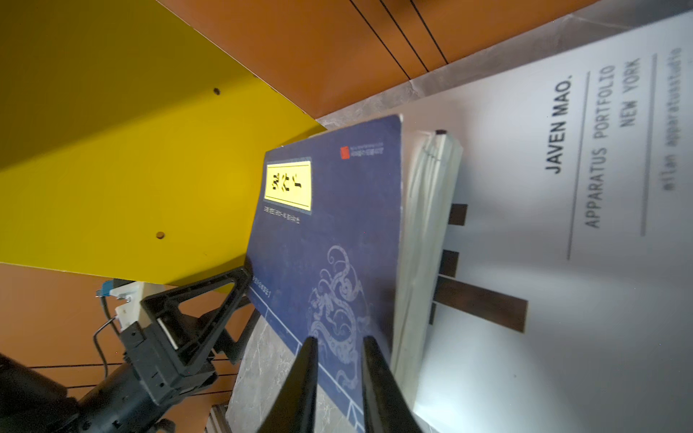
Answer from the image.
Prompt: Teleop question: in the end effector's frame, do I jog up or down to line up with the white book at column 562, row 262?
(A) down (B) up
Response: B

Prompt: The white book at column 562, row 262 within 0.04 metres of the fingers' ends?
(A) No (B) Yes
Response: A

